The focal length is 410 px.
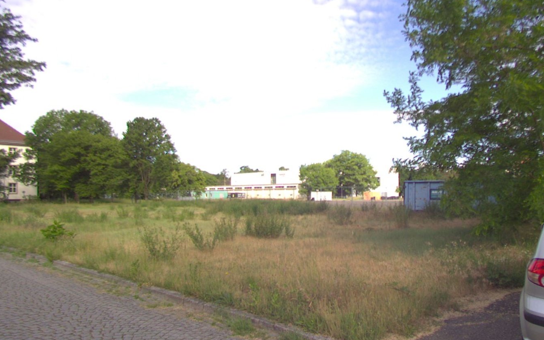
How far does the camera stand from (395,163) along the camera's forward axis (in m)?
8.77

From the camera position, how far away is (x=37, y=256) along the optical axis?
35.4 ft

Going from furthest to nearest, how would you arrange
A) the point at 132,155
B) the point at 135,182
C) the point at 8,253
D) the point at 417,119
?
the point at 135,182, the point at 132,155, the point at 8,253, the point at 417,119

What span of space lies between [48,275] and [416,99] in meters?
9.00

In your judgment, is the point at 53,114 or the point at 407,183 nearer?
the point at 407,183

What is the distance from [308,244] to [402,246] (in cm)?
261

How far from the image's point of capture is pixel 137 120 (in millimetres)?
55238

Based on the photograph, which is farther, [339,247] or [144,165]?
[144,165]

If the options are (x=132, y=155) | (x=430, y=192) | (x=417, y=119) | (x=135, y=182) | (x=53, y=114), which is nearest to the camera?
(x=417, y=119)

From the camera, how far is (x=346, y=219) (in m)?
16.6

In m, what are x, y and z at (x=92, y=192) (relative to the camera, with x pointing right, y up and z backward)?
(-28.27, -3.47, -67.73)

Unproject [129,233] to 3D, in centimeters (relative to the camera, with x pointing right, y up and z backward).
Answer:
(-512, -227, -1533)

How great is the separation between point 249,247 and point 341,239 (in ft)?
8.72

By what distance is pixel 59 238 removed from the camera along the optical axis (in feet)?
39.4

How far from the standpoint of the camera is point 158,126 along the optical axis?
5682 centimetres

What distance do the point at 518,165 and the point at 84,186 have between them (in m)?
66.4

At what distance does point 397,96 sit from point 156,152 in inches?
1894

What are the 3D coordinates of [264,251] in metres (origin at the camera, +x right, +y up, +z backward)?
(-0.17, -1.92, -9.85)

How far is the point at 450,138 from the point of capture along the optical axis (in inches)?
341

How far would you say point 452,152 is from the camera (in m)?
7.95

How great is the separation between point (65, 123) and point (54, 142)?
721 inches

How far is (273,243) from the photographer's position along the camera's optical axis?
11.5 metres

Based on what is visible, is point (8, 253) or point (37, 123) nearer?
point (8, 253)
